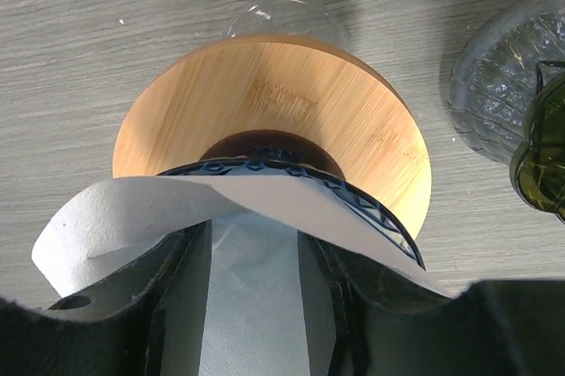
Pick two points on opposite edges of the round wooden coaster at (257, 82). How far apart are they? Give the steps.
Physical size ≈ 9.8 cm
Edges: (143, 93), (425, 149)
Size in the image = √((425 − 143)² + (149 − 93)²) = 288 px
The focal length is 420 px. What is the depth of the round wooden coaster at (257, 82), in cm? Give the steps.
Depth = focal length × physical size ÷ size in the image = 420 × 9.8 ÷ 288 = 14.3 cm
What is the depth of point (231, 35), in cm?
27.2
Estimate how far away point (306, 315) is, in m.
0.122
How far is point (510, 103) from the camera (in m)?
0.225
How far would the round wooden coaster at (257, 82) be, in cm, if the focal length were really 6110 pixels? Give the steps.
Depth = focal length × physical size ÷ size in the image = 6110 × 9.8 ÷ 288 = 207.9 cm
